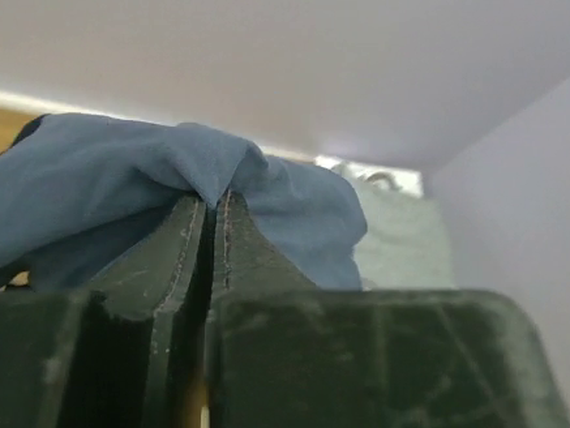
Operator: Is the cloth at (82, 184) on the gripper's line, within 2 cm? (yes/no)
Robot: no
